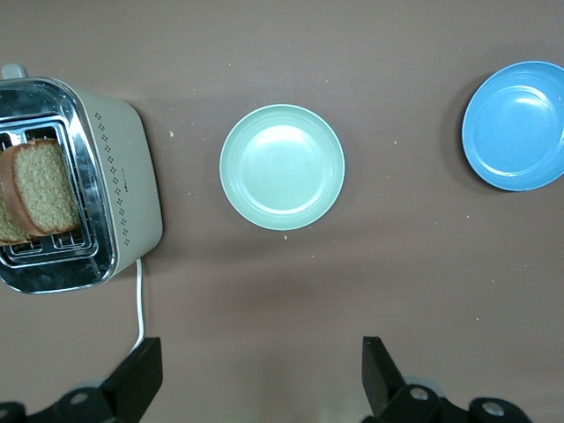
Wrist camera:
If this photo were printed and then turned round through a half circle, which side would the toaster be on, right or left? Answer: Right.
If the camera had to dodge the toaster, which way should it dodge, left or right? Answer: Right.
